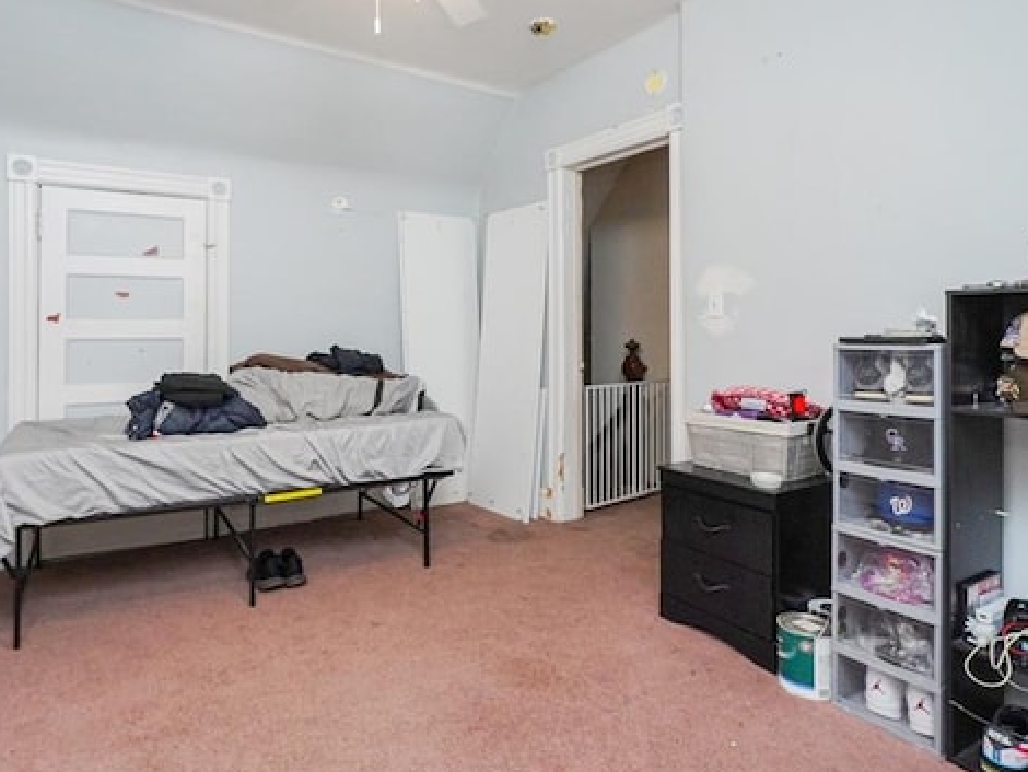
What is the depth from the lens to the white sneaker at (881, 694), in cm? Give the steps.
Opposite edges: (883, 672), (883, 717)
Actual size across the line of sight ≈ 13.6 cm
Size in pixels = 717 − 672 = 45 px
Focal length ≈ 650 px
Depth = focal length × actual size ÷ size in pixels = 650 × 13.6 ÷ 45 = 196.4 cm
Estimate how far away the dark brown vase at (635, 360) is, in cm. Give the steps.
Opposite edges: (633, 338), (633, 382)
Actual size across the line of sight ≈ 34.8 cm
Size in pixels = 382 − 338 = 44 px
Depth = focal length × actual size ÷ size in pixels = 650 × 34.8 ÷ 44 = 514.1 cm
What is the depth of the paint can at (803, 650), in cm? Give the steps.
Opposite edges: (803, 611), (803, 698)
Actual size across the line of sight ≈ 28.3 cm
Size in pixels = 698 − 611 = 87 px
Depth = focal length × actual size ÷ size in pixels = 650 × 28.3 ÷ 87 = 211.4 cm
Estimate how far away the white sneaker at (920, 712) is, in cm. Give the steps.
Opposite edges: (920, 689), (922, 736)
Actual size across the line of sight ≈ 13.5 cm
Size in pixels = √((922 − 920)² + (736 − 689)²) = 47 px
Depth = focal length × actual size ÷ size in pixels = 650 × 13.5 ÷ 47 = 186.7 cm
